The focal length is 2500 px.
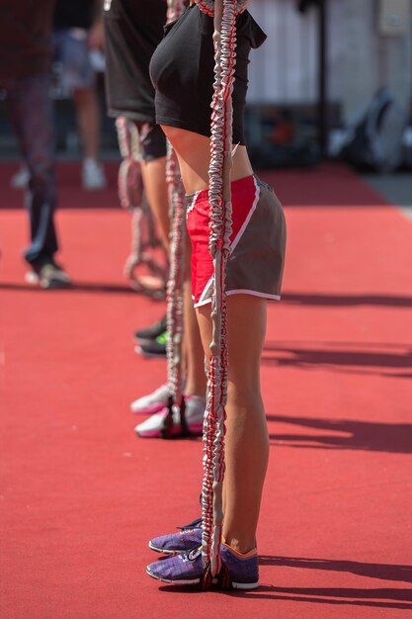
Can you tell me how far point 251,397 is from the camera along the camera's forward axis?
6.32 m

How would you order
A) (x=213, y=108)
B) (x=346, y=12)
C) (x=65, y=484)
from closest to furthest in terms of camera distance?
(x=213, y=108)
(x=65, y=484)
(x=346, y=12)

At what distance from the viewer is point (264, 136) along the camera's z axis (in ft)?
88.6

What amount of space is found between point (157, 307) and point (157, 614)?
6.92m

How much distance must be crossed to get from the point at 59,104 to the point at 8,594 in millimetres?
20187

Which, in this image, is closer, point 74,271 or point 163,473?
point 163,473

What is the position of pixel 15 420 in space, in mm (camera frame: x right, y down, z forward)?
(-714, 416, 9367)

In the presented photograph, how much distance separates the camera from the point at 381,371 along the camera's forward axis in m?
10.6

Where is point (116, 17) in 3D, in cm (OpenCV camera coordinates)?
(-34, -112, 959)

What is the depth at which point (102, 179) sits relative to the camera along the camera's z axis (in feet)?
72.6

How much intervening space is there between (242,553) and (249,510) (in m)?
0.11

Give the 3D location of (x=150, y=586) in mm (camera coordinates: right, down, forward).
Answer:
(-143, 716, 6469)

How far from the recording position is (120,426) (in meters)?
9.18

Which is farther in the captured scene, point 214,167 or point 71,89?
point 71,89

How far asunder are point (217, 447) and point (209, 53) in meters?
0.97

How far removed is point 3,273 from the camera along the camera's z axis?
588 inches

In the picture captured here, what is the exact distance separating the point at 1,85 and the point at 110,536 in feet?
22.1

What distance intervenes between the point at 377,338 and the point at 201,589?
5.39 metres

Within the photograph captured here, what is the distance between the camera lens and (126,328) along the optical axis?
12.1 metres

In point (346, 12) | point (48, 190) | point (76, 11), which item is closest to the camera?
point (48, 190)

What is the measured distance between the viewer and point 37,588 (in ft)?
21.1

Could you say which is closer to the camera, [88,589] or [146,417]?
[88,589]

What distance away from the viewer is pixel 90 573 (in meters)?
6.64
